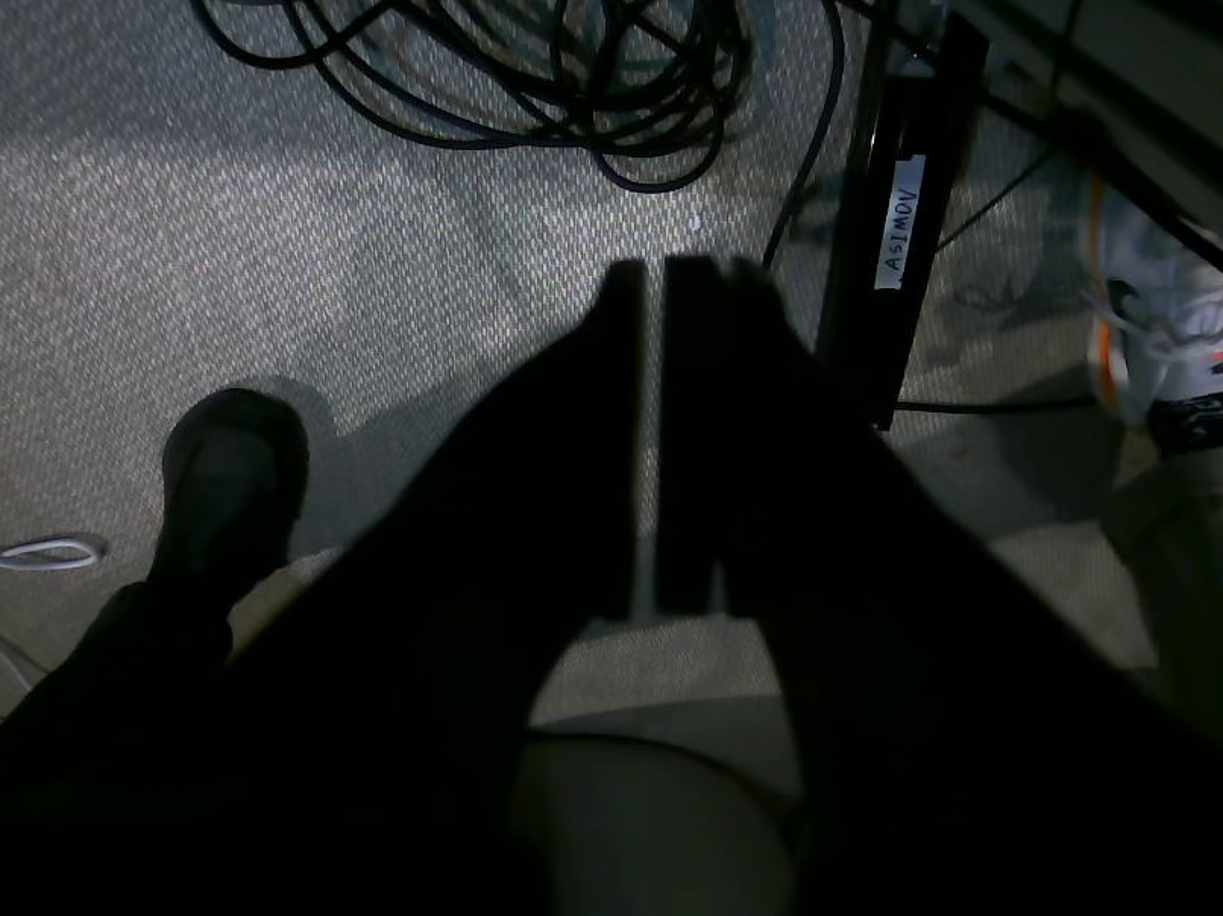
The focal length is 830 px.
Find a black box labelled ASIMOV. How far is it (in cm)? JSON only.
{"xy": [902, 235], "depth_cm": 62.9}
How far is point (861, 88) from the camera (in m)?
0.616
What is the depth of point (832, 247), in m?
0.695
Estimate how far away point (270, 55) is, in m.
0.617
